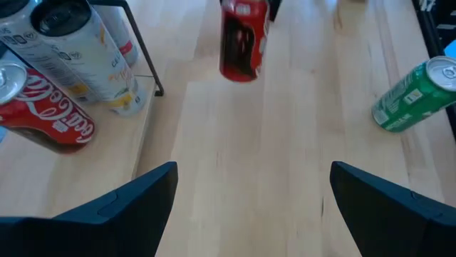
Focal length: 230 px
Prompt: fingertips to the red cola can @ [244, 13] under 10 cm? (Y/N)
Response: N

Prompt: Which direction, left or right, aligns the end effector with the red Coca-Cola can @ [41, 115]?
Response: left

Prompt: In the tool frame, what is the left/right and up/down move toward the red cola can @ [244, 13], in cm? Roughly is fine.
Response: right: 1; up: 9

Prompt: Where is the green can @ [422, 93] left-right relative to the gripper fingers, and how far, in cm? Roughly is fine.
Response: right: 24

